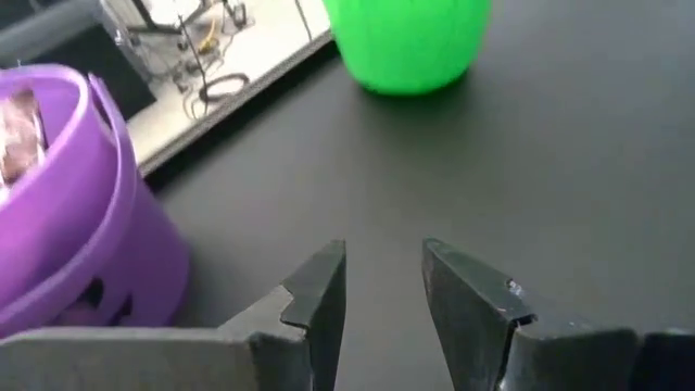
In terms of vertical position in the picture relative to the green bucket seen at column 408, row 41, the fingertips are further down.
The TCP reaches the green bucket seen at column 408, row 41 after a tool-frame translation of 0.03m right, 0.07m up and 0.17m forward.
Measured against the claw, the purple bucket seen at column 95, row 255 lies left.
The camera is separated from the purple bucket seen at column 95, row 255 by 0.14m.
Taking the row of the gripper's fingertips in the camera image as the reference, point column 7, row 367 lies below it.
